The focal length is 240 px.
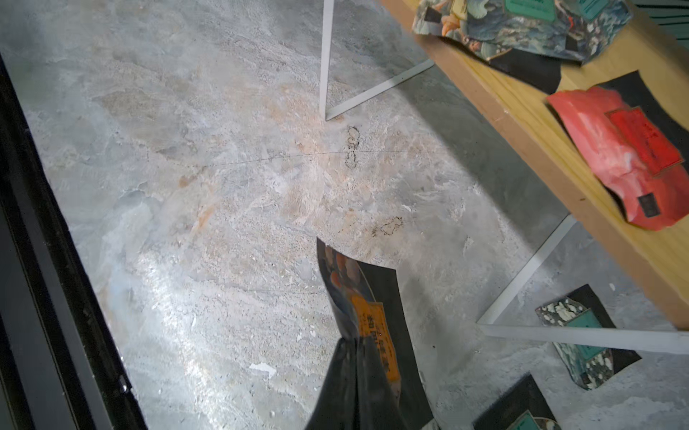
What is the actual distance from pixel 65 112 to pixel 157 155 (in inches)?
3.80

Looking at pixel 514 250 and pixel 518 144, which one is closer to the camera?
pixel 518 144

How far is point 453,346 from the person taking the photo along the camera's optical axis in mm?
244

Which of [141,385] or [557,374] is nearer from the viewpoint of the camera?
[141,385]

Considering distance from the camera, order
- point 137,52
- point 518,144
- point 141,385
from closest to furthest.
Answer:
1. point 518,144
2. point 141,385
3. point 137,52

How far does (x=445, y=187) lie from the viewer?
0.986 feet

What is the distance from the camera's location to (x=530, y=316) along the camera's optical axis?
0.269 m

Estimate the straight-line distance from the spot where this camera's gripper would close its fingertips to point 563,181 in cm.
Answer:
12.8

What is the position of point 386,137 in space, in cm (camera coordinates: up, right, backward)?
(8.8, 4.6, -30.7)

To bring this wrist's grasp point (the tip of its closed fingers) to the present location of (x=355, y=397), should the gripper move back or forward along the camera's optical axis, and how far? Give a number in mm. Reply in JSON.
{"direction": "back", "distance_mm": 36}

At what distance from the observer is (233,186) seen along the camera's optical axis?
0.251 meters

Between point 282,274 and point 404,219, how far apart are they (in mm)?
143

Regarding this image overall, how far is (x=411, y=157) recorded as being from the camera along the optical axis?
0.998 ft

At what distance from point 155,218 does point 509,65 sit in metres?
0.300

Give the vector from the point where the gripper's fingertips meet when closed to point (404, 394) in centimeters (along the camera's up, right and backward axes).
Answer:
(-2.3, 2.3, -1.0)

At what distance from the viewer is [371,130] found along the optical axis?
0.306 metres

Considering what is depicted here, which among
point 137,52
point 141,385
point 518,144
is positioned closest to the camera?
point 518,144

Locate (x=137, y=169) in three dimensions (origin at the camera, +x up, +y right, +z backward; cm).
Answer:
(3.9, -21.0, -23.8)

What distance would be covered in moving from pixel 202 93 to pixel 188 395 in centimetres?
28.0

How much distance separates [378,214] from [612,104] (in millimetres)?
189

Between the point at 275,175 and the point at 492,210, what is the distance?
26.5cm

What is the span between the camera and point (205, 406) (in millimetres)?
194

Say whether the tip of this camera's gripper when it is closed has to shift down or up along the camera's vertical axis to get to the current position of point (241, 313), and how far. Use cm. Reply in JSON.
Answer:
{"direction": "down", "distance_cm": 3.4}

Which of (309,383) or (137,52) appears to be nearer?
(309,383)

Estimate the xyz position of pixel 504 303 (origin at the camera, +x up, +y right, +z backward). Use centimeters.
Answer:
(-9.4, 17.0, -26.8)

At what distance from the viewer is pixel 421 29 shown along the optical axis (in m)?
0.132

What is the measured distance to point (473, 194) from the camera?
0.305m
